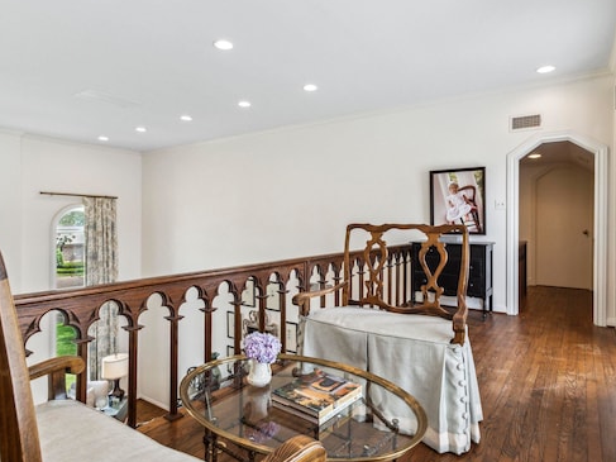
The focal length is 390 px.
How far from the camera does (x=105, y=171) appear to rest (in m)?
7.51

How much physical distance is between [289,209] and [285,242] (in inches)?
20.9

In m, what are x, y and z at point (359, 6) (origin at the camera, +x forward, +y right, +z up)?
(2.73, 0.37, 1.58)

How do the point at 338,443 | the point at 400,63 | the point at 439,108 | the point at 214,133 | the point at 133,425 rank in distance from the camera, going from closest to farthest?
the point at 338,443
the point at 133,425
the point at 400,63
the point at 439,108
the point at 214,133

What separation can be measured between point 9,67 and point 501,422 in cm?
492

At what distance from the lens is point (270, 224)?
641 cm

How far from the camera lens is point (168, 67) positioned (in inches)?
149

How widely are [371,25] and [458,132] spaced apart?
2161 millimetres

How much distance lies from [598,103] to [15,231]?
7.89 m

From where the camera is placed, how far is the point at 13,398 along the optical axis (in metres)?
0.54

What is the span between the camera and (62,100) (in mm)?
4703

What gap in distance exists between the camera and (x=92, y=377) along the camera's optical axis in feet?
22.5

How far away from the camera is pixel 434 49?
11.1 ft

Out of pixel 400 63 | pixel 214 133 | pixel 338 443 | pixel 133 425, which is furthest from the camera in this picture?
pixel 214 133

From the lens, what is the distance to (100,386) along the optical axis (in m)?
6.94

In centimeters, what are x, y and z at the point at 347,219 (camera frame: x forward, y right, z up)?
(556, 57, 16)

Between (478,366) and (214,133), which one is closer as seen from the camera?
(478,366)

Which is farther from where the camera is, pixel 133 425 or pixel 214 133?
pixel 214 133

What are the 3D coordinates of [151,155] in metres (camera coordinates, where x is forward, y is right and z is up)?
(8.06, -3.23, 1.57)

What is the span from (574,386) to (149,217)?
25.0ft

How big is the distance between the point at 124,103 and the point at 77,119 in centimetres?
122

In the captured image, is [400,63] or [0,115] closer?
[400,63]

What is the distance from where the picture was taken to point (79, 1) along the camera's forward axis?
2.64m
